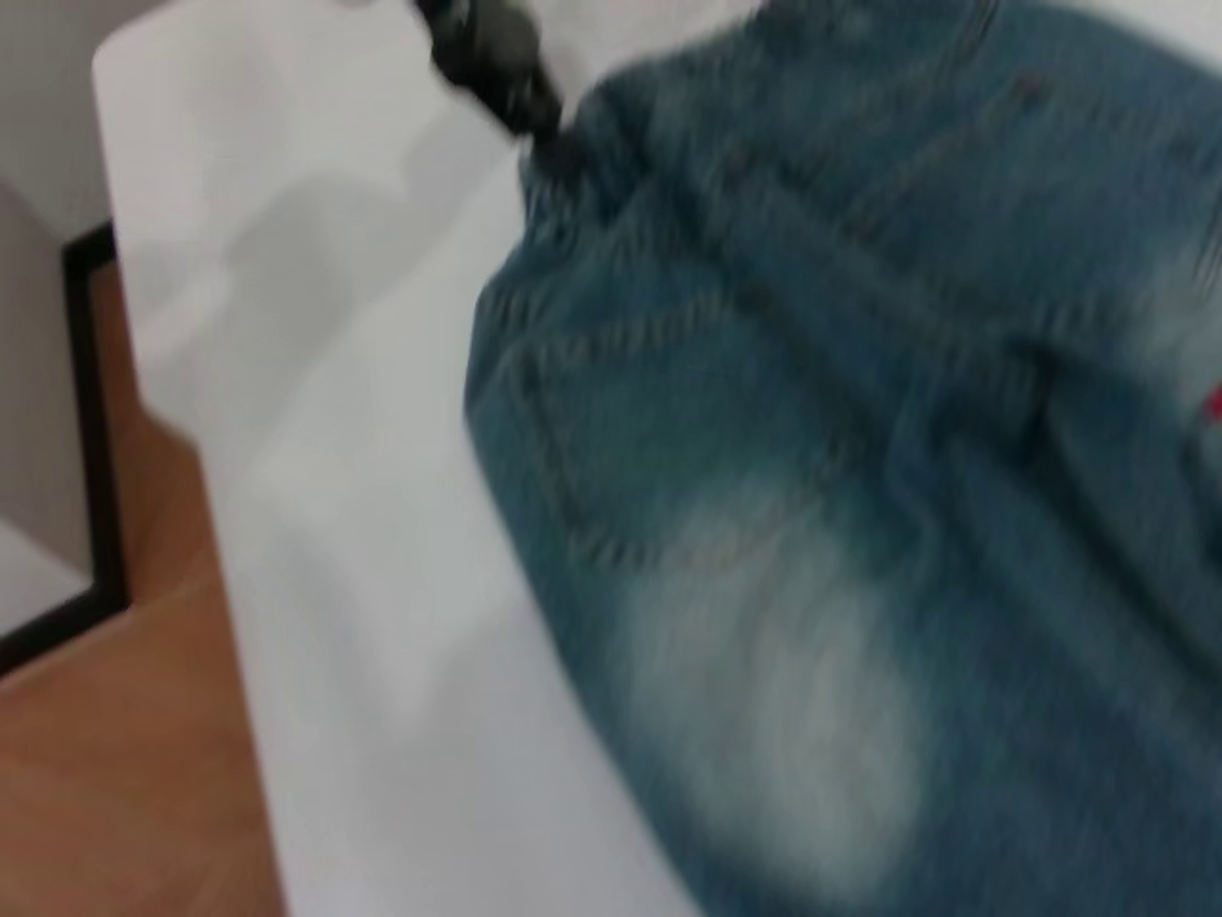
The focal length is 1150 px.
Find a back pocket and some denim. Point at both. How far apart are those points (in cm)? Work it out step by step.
Back pocket: at (684, 434), depth ~ 45.5 cm
Denim: at (846, 373), depth ~ 44.4 cm
Offset across the image ~ 6.6 cm
Depth offset = 45.5 - 44.4 = 1.1 cm
Distance = sqrt(offset across the image**2 + depth offset**2) = sqrt(6.6**2 + 1.1**2) = 6.7 cm
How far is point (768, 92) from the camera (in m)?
0.56
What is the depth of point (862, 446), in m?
0.43
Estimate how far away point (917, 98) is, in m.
0.52
